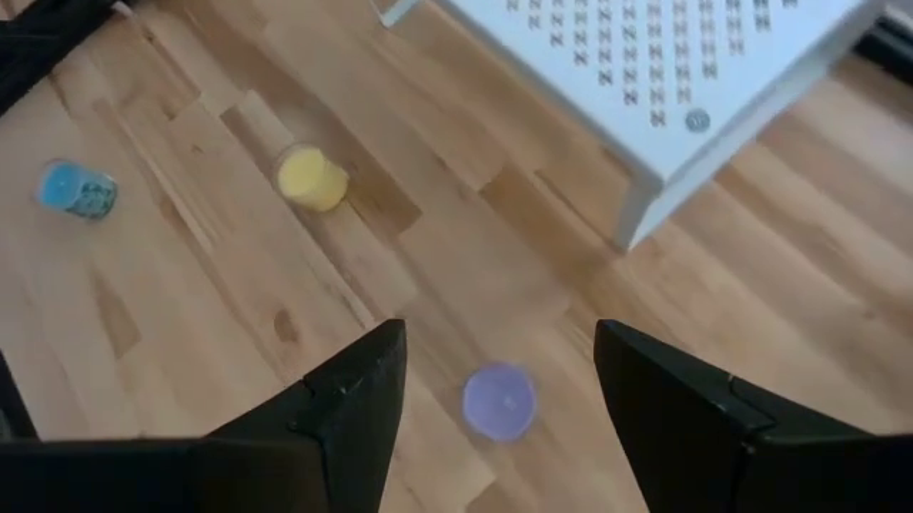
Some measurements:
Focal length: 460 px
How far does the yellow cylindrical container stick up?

It stands 4.2cm high.

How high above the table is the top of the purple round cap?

It reaches 3.6cm.

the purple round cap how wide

That'd be about 4.8cm.

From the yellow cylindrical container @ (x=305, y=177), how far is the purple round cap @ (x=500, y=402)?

Roughly 23.3cm in a straight line.

